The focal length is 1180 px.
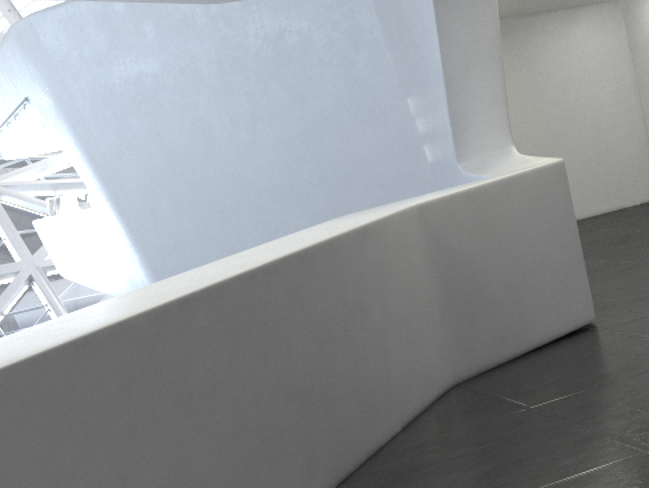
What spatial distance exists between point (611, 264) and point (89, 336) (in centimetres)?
1049

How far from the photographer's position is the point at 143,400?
6.66 metres

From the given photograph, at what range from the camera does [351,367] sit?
29.4ft

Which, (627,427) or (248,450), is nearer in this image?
(248,450)

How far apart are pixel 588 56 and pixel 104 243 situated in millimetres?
10638

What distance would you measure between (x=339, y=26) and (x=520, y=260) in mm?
6564

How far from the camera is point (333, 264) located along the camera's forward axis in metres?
8.94

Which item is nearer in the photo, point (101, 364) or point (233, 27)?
point (101, 364)

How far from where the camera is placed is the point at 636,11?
835 inches

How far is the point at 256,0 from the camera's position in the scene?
17904 millimetres

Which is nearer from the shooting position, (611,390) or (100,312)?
(100,312)

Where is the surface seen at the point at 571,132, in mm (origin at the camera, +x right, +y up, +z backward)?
(4527, 2034, -21369)

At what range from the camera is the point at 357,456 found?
29.0 ft

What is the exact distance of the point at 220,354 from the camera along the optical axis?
7.40m

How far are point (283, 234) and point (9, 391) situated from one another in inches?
508

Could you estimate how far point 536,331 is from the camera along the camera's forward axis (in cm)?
1142

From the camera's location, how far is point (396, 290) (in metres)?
9.91

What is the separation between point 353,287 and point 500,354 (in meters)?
2.48

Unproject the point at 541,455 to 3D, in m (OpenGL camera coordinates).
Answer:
(1.49, -1.44, -8.12)

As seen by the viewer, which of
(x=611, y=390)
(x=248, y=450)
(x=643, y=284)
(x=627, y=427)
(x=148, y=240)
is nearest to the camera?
(x=248, y=450)

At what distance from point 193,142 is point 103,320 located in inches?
521

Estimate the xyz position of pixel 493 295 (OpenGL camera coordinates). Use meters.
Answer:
(1.59, -0.48, -11.09)

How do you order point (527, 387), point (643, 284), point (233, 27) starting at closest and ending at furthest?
point (527, 387) < point (643, 284) < point (233, 27)
